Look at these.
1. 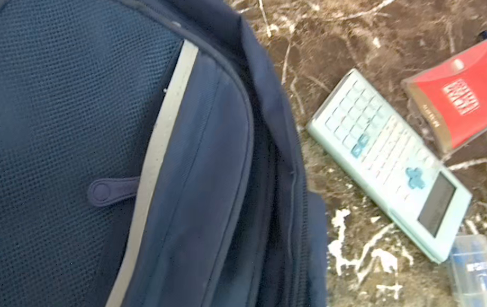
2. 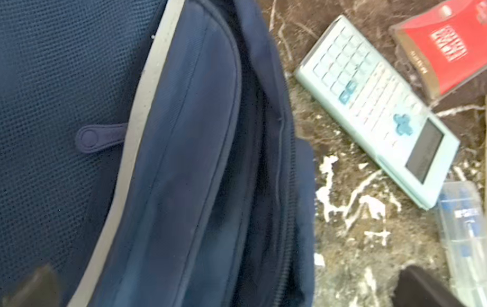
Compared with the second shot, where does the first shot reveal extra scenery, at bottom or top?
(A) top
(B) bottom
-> (A) top
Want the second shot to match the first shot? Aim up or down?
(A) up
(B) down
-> (A) up
